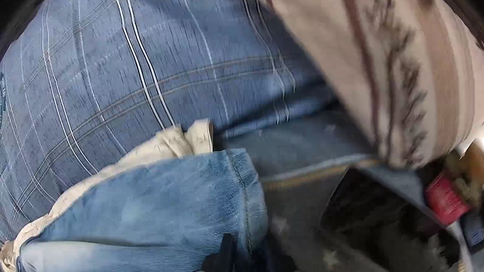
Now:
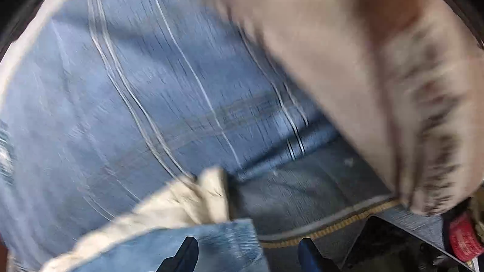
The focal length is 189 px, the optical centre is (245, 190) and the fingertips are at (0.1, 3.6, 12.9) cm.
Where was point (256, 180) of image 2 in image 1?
[241, 138]
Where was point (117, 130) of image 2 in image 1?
[117, 78]
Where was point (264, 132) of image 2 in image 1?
[256, 90]
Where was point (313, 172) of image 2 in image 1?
[296, 133]
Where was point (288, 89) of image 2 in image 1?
[280, 58]
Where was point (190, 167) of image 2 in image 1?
[181, 120]
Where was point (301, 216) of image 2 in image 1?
[284, 164]
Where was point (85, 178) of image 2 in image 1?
[75, 126]
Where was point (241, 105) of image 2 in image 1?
[238, 63]
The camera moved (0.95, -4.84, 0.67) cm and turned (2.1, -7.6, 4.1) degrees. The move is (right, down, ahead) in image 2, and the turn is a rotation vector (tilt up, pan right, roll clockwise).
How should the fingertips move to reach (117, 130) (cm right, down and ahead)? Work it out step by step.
Match in image 1: (117, 78)
Lens distortion: too large to triangulate
Depth by eye ~ 17.1 cm
Right of the camera ~ -14.8 cm
Down from the camera ~ -6.8 cm
Offset = (right, down, depth) - fingertips = (-14.8, -6.8, 17.1) - (0.1, 3.6, 12.9) = (-14.9, -10.4, 4.2) cm
Between the fingers? no
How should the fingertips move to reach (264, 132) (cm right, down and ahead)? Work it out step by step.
Match in image 1: (256, 90)
Lens distortion: too large to triangulate
Depth by eye ~ 19.3 cm
Right of the camera ~ 2.0 cm
Down from the camera ~ -6.2 cm
Offset = (right, down, depth) - fingertips = (2.0, -6.2, 19.3) - (0.1, 3.6, 12.9) = (1.9, -9.8, 6.4) cm
Between the fingers? no
